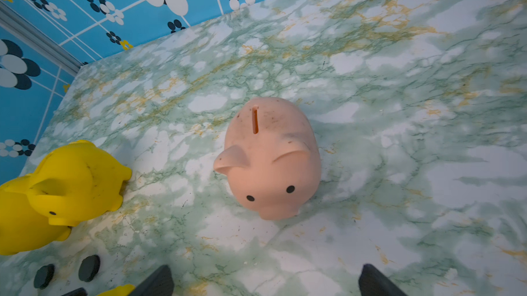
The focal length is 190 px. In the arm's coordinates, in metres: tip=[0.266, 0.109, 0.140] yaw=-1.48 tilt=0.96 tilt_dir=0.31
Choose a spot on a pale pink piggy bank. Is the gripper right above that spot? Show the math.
Pale pink piggy bank: pixel (268, 161)
Spot straight below the gripper: (299, 272)
Gap right in the picture: about -0.004 m
Gap up in the picture: about 0.075 m
Picture right, in the arm's axes = (cos(yaw), sin(yaw)) = (cos(-1.48), sin(-1.48)) = (0.091, -0.996)
Picture up, in the arm's axes = (-sin(yaw), cos(yaw)) = (0.996, 0.091)
Move = gap right * picture right + gap up * picture up = -0.004 * (0.091, -0.996) + 0.075 * (0.996, 0.091) = (0.074, 0.011) m
New position = tip + move = (0.266, 0.109) + (0.074, 0.011) = (0.340, 0.120) m
Length of the move = sqrt(0.074^2 + 0.011^2) = 0.075 m
Lined up (within 0.02 m)? 0.075 >= 0.02, so no
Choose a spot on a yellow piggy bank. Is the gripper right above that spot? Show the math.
Yellow piggy bank: pixel (72, 188)
Spot straight below the gripper: (299, 272)
Gap right in the picture: about -0.296 m
Gap up in the picture: about 0.094 m
Picture right, in the arm's axes = (cos(yaw), sin(yaw)) = (cos(-1.48), sin(-1.48)) = (0.091, -0.996)
Picture up, in the arm's axes = (-sin(yaw), cos(yaw)) = (0.996, 0.091)
Move = gap right * picture right + gap up * picture up = -0.296 * (0.091, -0.996) + 0.094 * (0.996, 0.091) = (0.067, 0.303) m
New position = tip + move = (0.266, 0.109) + (0.067, 0.303) = (0.333, 0.412) m
Length of the move = sqrt(0.067^2 + 0.303^2) = 0.310 m
Lined up (within 0.02 m)? 0.310 >= 0.02, so no
